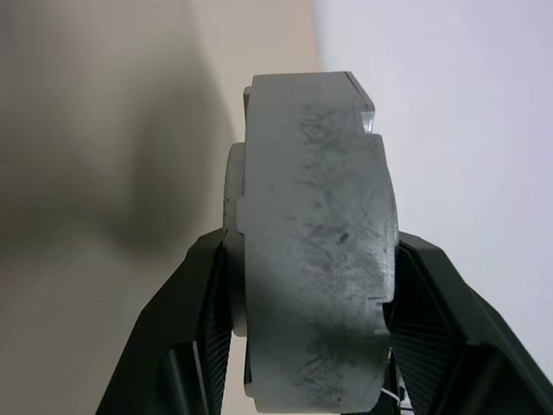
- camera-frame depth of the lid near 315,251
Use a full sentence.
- The range from the camera to the lid near 315,251 is 6.7 centimeters.
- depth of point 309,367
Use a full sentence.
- The range from the camera to point 309,367 is 7.2 centimeters.
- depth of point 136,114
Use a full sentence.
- The range from the camera to point 136,114 is 11.6 centimeters.
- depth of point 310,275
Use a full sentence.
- The range from the camera to point 310,275 is 6.7 centimeters.
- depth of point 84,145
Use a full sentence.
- The range from the camera to point 84,145 is 9.7 centimeters.
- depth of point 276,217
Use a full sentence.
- The range from the camera to point 276,217 is 6.9 centimeters.
